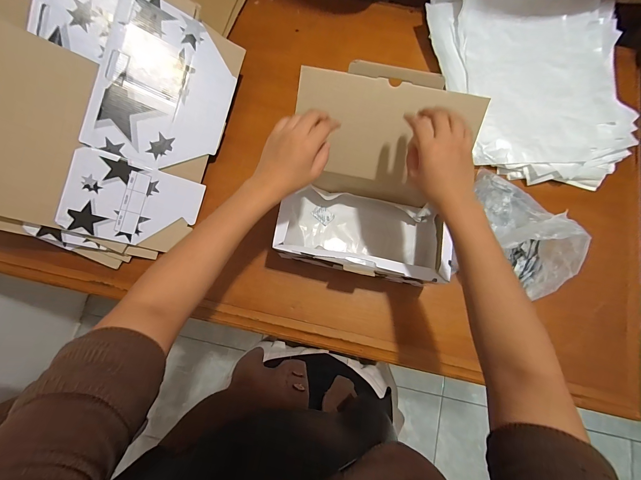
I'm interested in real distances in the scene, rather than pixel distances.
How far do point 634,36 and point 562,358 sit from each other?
0.754 metres

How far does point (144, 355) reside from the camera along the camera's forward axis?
0.803ft

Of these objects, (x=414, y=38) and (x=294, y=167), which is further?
(x=414, y=38)

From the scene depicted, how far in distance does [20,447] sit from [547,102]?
868 mm

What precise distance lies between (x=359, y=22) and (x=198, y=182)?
0.508 metres

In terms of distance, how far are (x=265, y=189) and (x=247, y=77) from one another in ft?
1.317

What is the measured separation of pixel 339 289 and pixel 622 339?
523 millimetres

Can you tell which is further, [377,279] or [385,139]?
[377,279]

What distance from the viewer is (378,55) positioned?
2.066 feet

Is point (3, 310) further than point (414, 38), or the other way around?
point (3, 310)

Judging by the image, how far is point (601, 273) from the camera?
1.751 feet

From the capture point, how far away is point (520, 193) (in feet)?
1.648

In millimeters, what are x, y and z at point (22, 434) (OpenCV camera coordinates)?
(-181, 118, 170)

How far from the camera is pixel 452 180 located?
0.332m

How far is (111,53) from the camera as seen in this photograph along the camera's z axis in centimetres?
45.6

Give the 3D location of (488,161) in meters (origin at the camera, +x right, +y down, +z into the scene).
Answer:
(0.337, -0.158, 0.561)

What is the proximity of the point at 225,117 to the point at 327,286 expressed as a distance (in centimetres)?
38.6

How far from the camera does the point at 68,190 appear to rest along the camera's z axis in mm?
456

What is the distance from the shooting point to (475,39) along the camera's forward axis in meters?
0.598

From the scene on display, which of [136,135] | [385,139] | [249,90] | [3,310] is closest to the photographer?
[385,139]

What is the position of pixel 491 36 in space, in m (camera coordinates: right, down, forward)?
(0.370, -0.440, 0.605)

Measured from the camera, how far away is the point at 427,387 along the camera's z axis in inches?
44.89

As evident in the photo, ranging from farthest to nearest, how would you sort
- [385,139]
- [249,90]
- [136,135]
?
[249,90] → [136,135] → [385,139]
